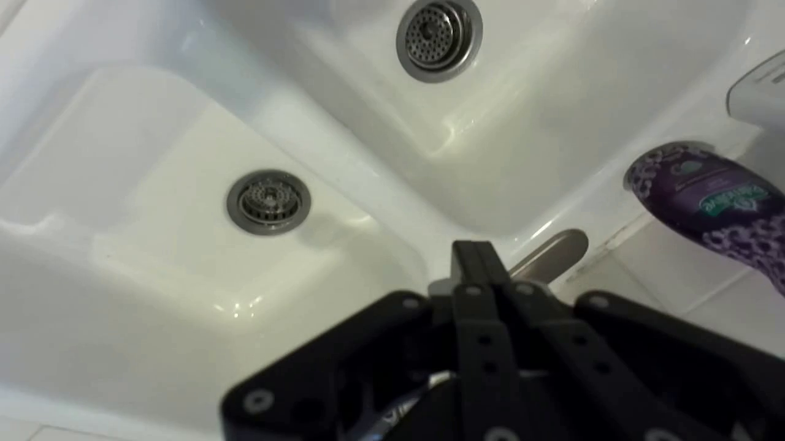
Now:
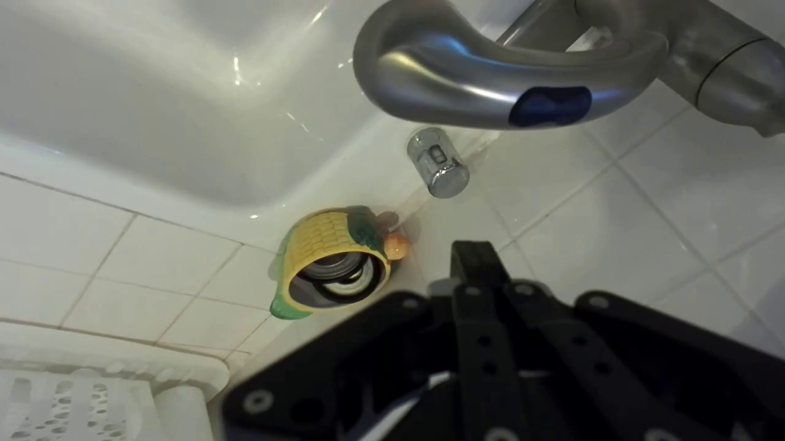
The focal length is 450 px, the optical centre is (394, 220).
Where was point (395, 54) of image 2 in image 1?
out of view
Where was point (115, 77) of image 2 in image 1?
[142, 324]
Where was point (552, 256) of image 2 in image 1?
out of view
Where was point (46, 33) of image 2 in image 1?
[97, 296]
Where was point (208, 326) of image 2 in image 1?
out of view
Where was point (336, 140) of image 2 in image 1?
hidden
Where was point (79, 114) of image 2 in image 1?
[115, 370]
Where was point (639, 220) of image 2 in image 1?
out of view
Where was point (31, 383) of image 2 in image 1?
out of view
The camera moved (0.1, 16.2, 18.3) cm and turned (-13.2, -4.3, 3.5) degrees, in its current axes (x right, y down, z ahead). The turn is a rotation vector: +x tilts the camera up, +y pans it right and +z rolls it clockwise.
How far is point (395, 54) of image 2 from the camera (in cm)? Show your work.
In image 1: out of view, so can't triangulate
Depth ≈ 17.6 cm
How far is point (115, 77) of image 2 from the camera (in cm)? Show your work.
In image 1: (142, 324)
Lens distortion: small
Corrected for the turn = (142, 324) rotated by (13.2, 4.3, -3.5) degrees = (194, 230)
Disparity in y = 230 - 77 = 153 px
Pixels from centre = 230 - 220 = 10 px
Depth = (focal length · move down - pixels from centre · move ahead) / disparity = (450 · 16.2 - 10 · 18.3) / 153 = (7290 - 183) / 153 = 7107 / 153 = 46.5 cm
